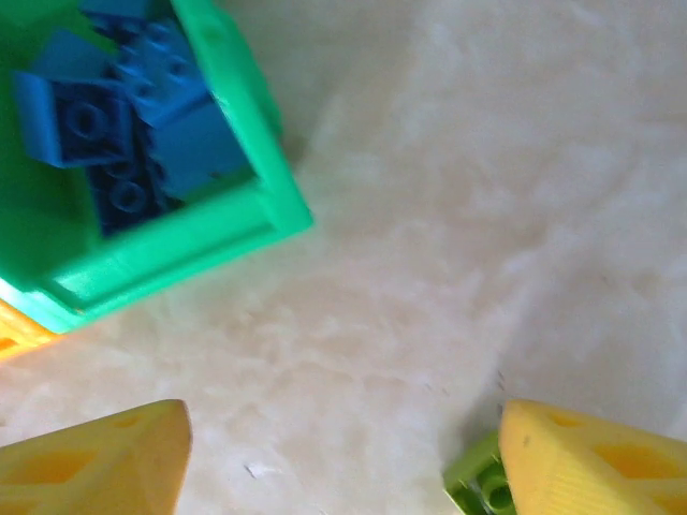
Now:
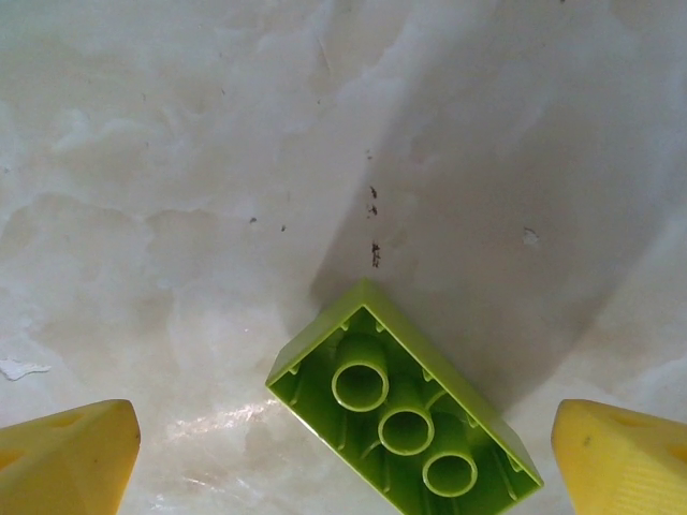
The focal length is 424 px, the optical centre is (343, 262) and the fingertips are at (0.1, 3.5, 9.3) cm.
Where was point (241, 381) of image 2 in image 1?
[408, 491]
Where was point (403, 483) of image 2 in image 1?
out of view
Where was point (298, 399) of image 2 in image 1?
[464, 503]
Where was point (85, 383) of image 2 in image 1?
[304, 486]
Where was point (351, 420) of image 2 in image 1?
out of view
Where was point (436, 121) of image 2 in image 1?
[539, 337]
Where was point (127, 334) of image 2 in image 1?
[338, 452]
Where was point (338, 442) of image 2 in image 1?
out of view
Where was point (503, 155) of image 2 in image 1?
[579, 360]
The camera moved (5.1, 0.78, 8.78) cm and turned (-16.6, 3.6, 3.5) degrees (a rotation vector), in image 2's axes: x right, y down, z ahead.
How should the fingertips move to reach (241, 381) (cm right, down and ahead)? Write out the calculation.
Same point in image 1: (408, 491)
Lens distortion: small
Corrected for the turn = (408, 491) rotated by (16.6, -3.6, -3.5) degrees = (385, 346)
Shift in x = 385 - 241 = 144 px
Pixels from centre = 385 - 343 = 42 px
Depth = (focal length * move right - pixels from centre * move ahead) / shift = (424 * 5.1 - 42 * 8.78) / 144 = (2162.4 - 368.76) / 144 = 1793.64 / 144 = 12.5 cm
Right of the camera = (x - centre x) * depth / focal length = (241 - 343) * 12.5 / 424 = -3.0 cm
Down from the camera = (y - centre y) * depth / focal length = (381 - 262) * 12.5 / 424 = 3.5 cm
From the fingertips = (right, down, depth) - fingertips = (-3.0, 3.5, 12.5) - (0.1, 3.5, 9.3) = (-3.1, 0.0, 3.2) cm
Between the fingers? no
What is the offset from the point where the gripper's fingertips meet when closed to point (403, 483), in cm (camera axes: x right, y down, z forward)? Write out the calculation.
Same point in image 1: out of view, so can't triangulate
Estimated depth ≈ 10.6 cm
Right of the camera = (x - centre x) * depth / focal length = (403 - 343) * 10.6 / 424 = 1.5 cm
Down from the camera = (y - centre y) * depth / focal length = (483 - 262) * 10.6 / 424 = 5.5 cm
From the fingertips = (right, down, depth) - fingertips = (1.5, 5.5, 10.6) - (0.1, 3.5, 9.3) = (1.4, 2.0, 1.3) cm
Between the fingers? no
